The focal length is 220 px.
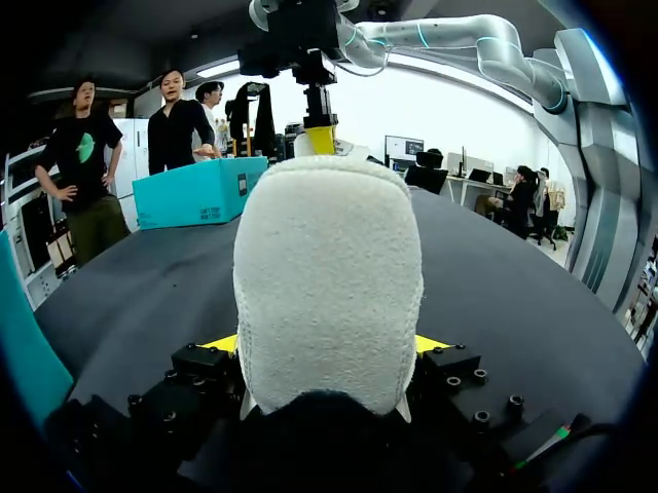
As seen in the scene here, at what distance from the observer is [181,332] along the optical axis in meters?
0.14

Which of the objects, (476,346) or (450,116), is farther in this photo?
(450,116)

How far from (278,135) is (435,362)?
2.82 meters

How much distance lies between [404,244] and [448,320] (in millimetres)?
148

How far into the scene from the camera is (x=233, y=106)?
1.90m

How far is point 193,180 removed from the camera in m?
0.38

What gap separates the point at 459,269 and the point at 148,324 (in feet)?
1.15

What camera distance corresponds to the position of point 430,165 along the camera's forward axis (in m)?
1.80

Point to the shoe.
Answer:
[327, 278]

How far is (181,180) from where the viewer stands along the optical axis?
380mm

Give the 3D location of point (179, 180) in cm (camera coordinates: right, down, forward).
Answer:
(-32.6, -15.8, 38.0)

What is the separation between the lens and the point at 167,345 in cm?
12.8

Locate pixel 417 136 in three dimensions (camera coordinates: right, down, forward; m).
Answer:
(1.352, -1.726, 2.711)

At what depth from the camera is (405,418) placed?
0.05 meters

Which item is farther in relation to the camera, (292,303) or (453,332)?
(453,332)

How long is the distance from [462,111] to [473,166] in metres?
0.97

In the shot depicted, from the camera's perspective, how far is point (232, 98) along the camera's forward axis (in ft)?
8.46

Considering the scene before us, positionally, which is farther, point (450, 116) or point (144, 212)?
point (450, 116)
